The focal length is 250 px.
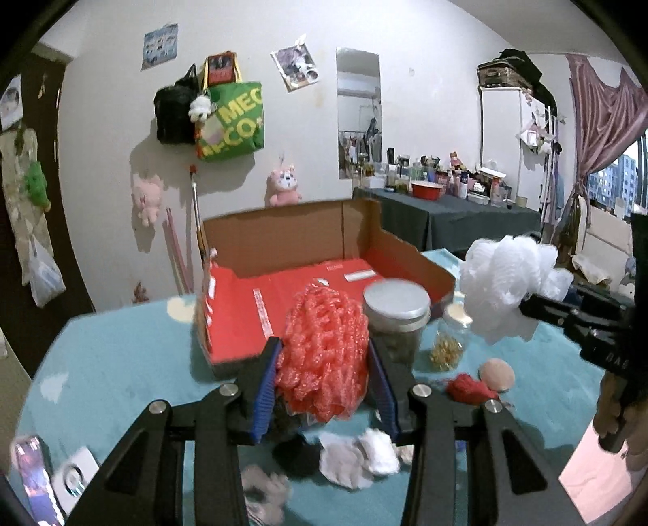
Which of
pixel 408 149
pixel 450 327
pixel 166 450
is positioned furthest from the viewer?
pixel 408 149

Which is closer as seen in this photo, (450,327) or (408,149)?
(450,327)

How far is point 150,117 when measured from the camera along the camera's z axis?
84.4 cm

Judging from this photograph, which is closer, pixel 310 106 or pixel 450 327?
pixel 450 327

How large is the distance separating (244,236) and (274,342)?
0.39m

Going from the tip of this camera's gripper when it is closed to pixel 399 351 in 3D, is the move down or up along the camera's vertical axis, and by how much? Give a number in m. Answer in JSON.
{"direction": "down", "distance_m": 0.024}

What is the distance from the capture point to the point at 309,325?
0.377ft

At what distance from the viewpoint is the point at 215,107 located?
0.82 metres

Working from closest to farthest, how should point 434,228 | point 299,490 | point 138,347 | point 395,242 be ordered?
1. point 299,490
2. point 138,347
3. point 395,242
4. point 434,228

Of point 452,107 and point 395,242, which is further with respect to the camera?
point 452,107

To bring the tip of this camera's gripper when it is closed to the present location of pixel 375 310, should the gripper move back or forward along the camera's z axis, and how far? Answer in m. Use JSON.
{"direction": "forward", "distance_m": 0.058}

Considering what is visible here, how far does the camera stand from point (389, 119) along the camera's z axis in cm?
129.0

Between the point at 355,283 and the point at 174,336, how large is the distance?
1.110 feet

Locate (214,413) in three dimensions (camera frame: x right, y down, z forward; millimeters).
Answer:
(-34, 41, 64)

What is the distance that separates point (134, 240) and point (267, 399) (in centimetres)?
150.4

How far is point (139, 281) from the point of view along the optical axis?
121.5cm

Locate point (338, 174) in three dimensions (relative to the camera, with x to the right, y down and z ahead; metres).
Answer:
(0.080, -0.623, 1.369)

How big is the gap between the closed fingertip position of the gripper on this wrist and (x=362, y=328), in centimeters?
2.4

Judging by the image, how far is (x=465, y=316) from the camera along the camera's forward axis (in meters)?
0.25

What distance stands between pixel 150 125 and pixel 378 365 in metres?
1.48

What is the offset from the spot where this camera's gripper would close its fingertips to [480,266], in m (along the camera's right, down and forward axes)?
(0.115, -0.045, 0.027)

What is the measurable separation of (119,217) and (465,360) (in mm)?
1600

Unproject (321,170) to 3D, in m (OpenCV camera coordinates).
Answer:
(-0.019, -0.628, 1.325)

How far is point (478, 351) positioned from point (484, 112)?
2.17 metres

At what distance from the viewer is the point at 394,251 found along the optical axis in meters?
0.48

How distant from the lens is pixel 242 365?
0.26m

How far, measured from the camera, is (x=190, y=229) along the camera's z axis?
121.7 cm
